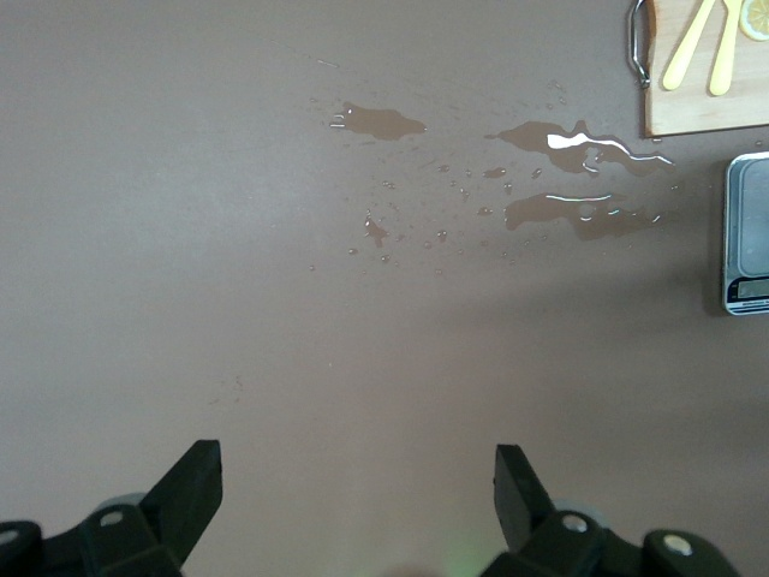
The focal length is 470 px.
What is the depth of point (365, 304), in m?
0.62
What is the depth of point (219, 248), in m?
0.60
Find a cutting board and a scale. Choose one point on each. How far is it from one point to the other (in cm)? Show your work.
Cutting board: pixel (687, 108), depth ≈ 55.8 cm
Scale: pixel (746, 210), depth ≈ 56.0 cm
Offset across the image ≈ 14.3 cm
Depth offset = 56.0 - 55.8 = 0.2 cm
Distance = √(offset across the image² + depth offset²) = √(14.3² + 0.2²) = 14.3 cm
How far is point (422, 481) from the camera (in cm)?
66.4
